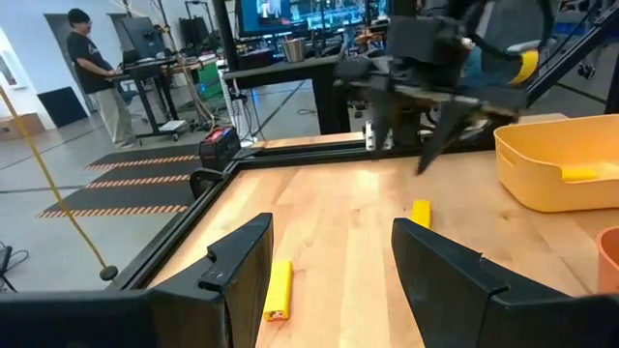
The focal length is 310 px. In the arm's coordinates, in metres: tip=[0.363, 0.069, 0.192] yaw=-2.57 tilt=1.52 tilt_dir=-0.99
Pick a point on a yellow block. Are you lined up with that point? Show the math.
Yellow block: at (279, 289)
Going straight down, the gripper lands: below the picture
Gap right in the picture ≈ -0.081 m
Gap up in the picture ≈ 0.174 m
Picture right, in the arm's axes = (cos(yaw), sin(yaw)) = (cos(-2.57), sin(-2.57)) = (-0.841, -0.541)
Picture up, in the arm's axes = (-sin(yaw), cos(yaw)) = (0.541, -0.841)
Move = gap right × picture right + gap up × picture up = -0.081 × (-0.841, -0.541) + 0.174 × (0.541, -0.841) = (0.162, -0.103) m
New position = tip + move = (0.363, 0.069) + (0.162, -0.103) = (0.525, -0.034) m
Distance to move = √(0.162² + (-0.103)²) = 0.192 m
Lined up (within 0.02 m)? 0.192 ≥ 0.02, so no
